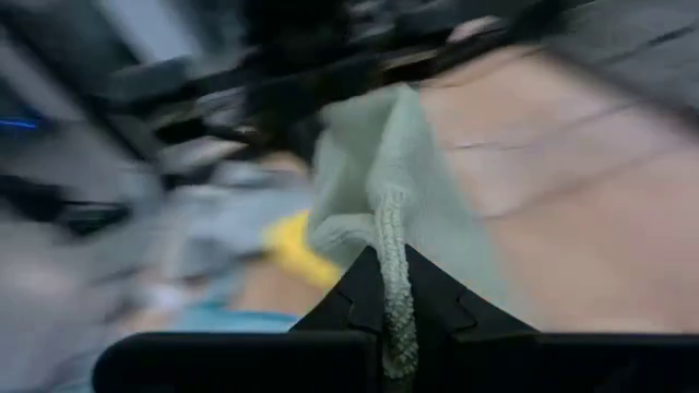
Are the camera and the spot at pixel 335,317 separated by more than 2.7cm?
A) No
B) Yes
B) Yes
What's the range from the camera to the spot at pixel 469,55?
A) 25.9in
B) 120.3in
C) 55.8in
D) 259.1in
A) 25.9in
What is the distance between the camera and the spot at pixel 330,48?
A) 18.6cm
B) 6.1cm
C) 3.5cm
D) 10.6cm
A) 18.6cm
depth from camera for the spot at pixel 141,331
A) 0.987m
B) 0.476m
B) 0.476m
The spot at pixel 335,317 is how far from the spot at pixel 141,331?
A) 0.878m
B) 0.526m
B) 0.526m
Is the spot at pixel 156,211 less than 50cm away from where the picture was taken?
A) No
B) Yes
A) No
